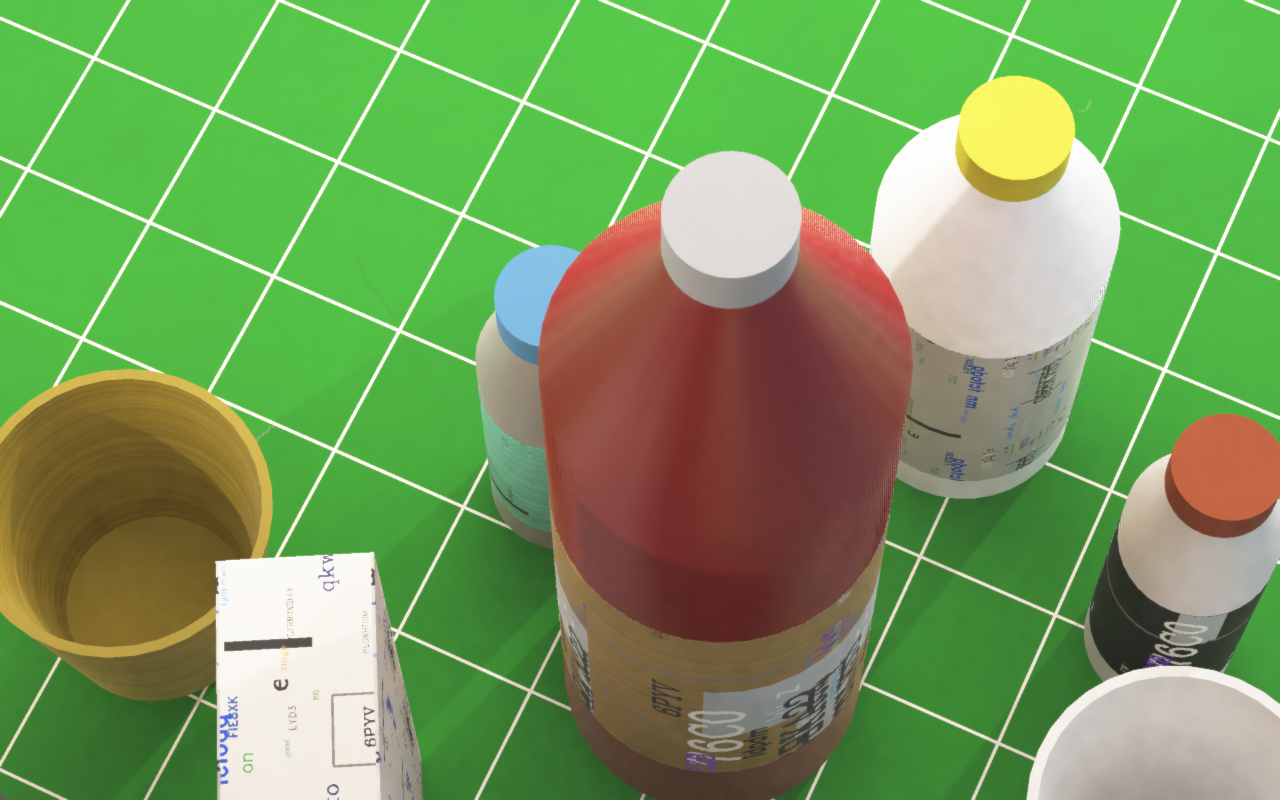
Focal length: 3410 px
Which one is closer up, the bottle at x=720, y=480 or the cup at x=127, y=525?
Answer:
The bottle
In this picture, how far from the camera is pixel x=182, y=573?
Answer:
1023 mm
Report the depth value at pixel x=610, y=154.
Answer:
1080 mm
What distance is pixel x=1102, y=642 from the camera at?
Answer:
992 mm
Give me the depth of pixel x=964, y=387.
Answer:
956 mm
